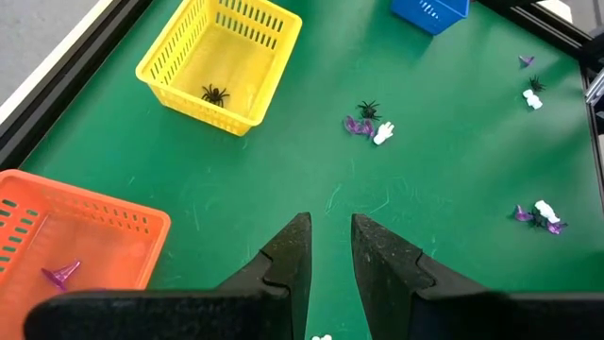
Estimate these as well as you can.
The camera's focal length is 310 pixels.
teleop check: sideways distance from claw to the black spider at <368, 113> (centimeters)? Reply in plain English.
Measured left/right from the fingertips, the black spider at <368, 113> sits 7.1 centimeters right.
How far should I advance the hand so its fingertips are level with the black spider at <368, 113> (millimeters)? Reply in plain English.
For the fingertips to be even with the black spider at <368, 113>, the arm must advance 300 millimeters.
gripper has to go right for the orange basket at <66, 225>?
Nope.
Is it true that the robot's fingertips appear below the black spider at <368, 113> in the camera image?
Yep.
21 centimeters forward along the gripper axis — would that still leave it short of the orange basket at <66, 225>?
Nope.
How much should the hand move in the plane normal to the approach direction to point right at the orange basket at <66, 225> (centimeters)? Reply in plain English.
The in-plane displacement from the gripper axis to the orange basket at <66, 225> amounts to 20.5 centimeters left and 6.9 centimeters down.
